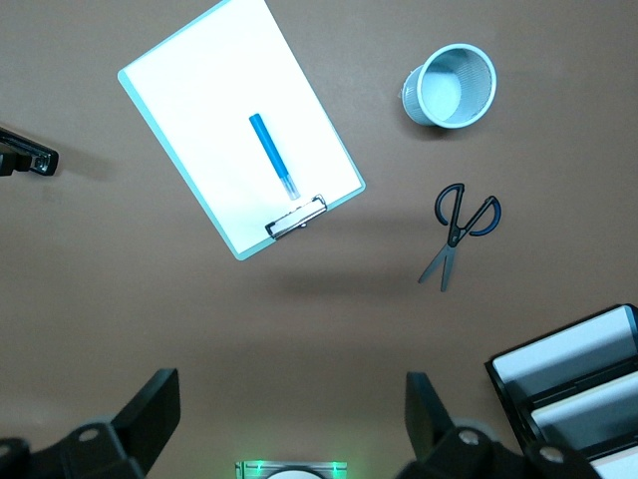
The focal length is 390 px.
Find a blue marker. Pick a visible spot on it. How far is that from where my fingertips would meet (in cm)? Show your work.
Where the fingertips would meet: at (296, 382), depth ≈ 16.4 cm
Blue marker: at (257, 124), depth ≈ 52.3 cm
Ahead = object depth - fingertip depth = 52.3 - 16.4 = 35.9 cm
Right of the fingertips ≈ -7.6 cm
Down from the fingertips ≈ -21.9 cm
Total distance = sqrt(ahead^2 + right^2 + down^2) = sqrt(35.9^2 + (-7.6)^2 + (-21.9)^2) = 42.7 cm
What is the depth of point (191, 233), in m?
0.57
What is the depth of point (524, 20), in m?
0.50
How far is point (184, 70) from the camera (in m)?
0.52
